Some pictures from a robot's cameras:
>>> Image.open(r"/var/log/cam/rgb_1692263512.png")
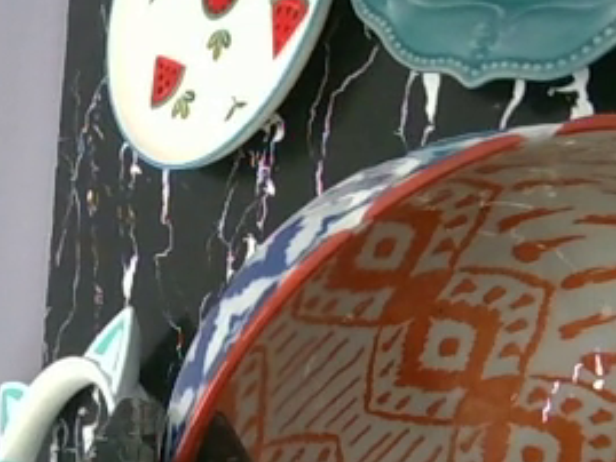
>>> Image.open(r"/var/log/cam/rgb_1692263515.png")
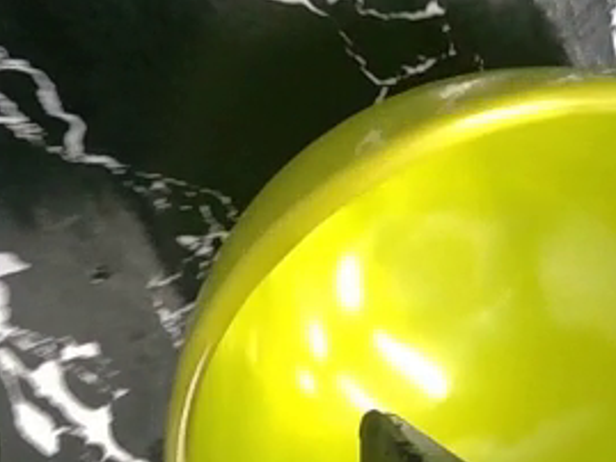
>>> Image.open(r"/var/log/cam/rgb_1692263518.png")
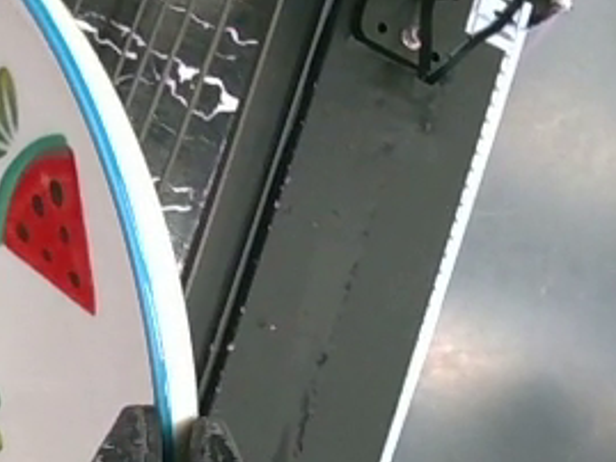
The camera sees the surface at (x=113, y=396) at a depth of 15.9 centimetres.
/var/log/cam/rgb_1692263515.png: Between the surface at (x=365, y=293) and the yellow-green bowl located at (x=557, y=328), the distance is 3.8 centimetres.
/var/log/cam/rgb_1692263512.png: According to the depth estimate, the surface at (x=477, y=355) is 17.8 centimetres from the camera.
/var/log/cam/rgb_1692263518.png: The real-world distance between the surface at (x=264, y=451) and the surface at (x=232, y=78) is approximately 21.3 centimetres.
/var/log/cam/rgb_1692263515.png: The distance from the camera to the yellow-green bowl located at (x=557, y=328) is 18.1 centimetres.
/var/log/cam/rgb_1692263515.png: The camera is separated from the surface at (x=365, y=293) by 18.4 centimetres.
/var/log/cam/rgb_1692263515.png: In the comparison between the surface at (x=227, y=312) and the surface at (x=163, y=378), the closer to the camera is the surface at (x=227, y=312).
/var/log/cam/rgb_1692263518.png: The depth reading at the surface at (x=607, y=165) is 64.0 centimetres.
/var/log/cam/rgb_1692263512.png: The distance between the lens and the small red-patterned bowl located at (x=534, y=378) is 18.0 centimetres.
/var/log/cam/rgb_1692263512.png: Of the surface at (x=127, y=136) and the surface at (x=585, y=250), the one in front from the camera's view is the surface at (x=585, y=250).
